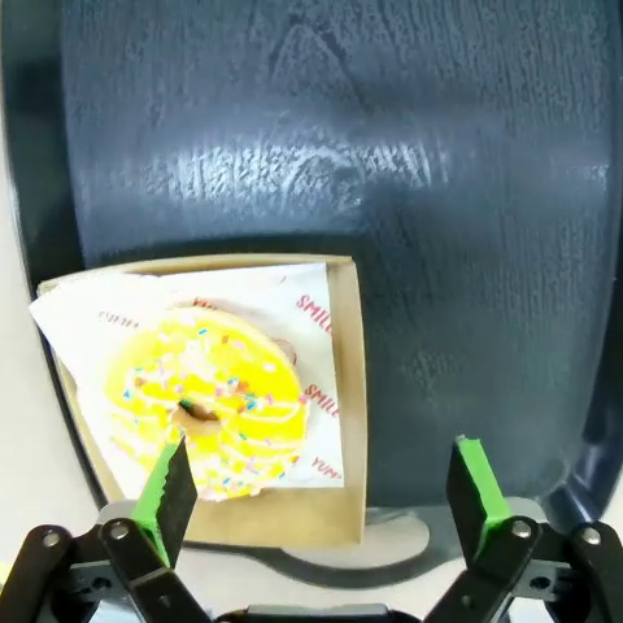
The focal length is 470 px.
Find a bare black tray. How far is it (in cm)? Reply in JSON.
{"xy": [414, 195], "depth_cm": 18.3}
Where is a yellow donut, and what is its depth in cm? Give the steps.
Location: (213, 404)
Edges: (116, 357), (300, 447)
Span in the image = sqrt((300 - 116)**2 + (447 - 357)**2) = 205 px
Physical span ~ 8.3 cm
Distance = focal length * physical span / span in the image = 470 * 8.3 / 205 = 19.0 cm
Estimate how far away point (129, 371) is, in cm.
17.6
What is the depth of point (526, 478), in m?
0.234
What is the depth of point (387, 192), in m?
0.183
